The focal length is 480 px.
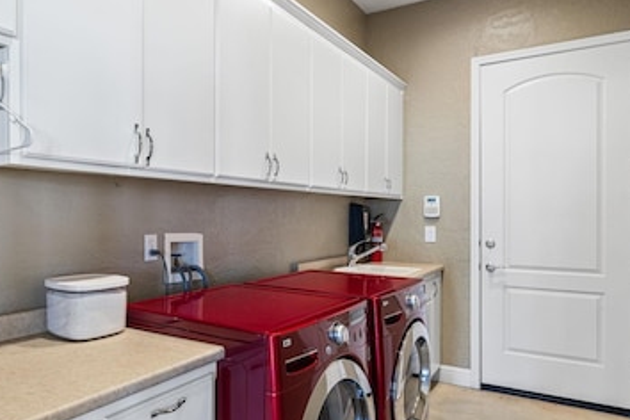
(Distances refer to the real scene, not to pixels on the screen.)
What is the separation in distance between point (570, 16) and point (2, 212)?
3.64m

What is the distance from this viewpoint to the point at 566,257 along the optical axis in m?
3.48

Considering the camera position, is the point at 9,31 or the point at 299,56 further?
the point at 299,56

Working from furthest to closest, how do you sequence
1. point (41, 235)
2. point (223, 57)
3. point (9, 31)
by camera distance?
point (223, 57)
point (41, 235)
point (9, 31)

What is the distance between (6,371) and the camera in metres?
1.11

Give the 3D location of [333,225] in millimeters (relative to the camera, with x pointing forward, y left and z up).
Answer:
(3565, -112, -114)

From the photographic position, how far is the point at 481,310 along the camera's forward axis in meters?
3.71

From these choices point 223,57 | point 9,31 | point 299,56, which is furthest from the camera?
point 299,56

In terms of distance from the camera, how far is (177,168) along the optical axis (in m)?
1.71

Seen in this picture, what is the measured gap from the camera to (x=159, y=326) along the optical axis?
1.54 meters

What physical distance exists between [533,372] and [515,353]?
16cm

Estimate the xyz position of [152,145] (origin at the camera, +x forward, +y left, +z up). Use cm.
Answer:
(160, 56, 22)

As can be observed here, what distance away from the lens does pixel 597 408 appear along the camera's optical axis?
3.38 metres

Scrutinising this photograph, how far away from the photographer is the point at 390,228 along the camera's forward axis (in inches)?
158

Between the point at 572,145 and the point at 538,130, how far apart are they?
0.23 meters

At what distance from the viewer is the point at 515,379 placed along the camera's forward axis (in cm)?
362

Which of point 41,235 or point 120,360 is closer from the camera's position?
point 120,360

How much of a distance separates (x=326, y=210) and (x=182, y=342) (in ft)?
7.03

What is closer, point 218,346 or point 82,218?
point 218,346

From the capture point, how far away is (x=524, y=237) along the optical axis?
142 inches

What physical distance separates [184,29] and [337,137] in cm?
135

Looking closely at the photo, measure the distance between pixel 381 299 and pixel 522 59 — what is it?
2.47 meters

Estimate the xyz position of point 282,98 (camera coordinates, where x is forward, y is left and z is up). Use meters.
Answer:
(2.38, 0.18, 0.54)
